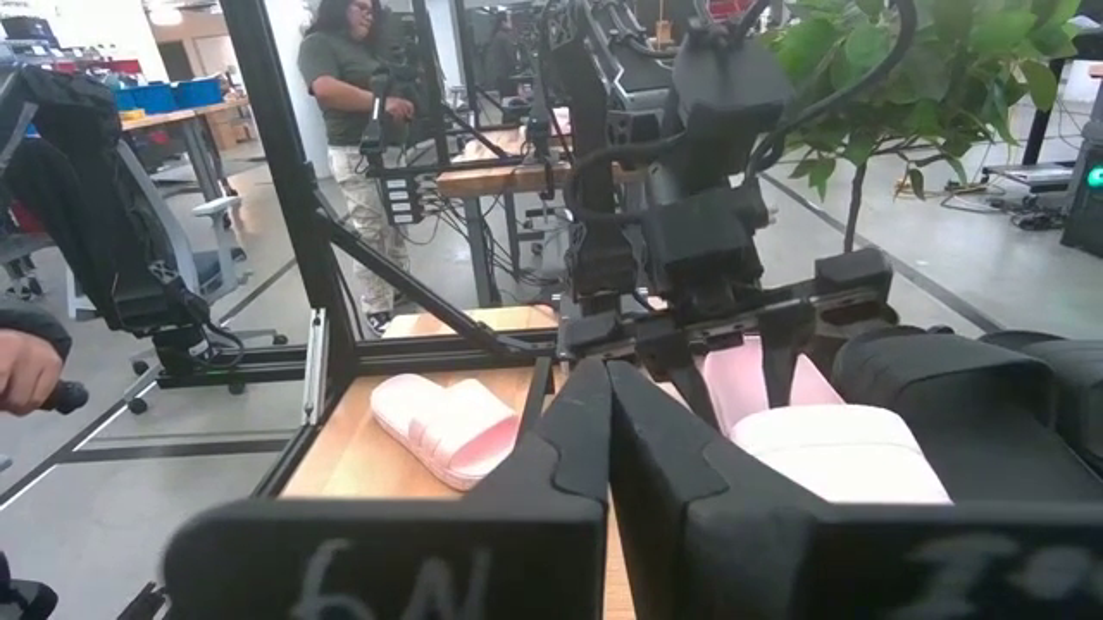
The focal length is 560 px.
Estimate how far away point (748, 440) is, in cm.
28.3
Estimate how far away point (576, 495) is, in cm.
6.1
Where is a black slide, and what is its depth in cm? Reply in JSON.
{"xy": [971, 390], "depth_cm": 30.9}
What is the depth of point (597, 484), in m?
0.064
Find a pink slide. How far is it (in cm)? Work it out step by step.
Position in the image: (454, 424)
Endpoints: (413, 453), (476, 383)
Apparent size = sqrt((476 - 413)^2 + (453 - 383)^2) = 94 px
Physical size ≈ 10.3 cm
Distance = focal length * physical size / apparent size = 560 * 10.3 / 94 = 61.4 cm
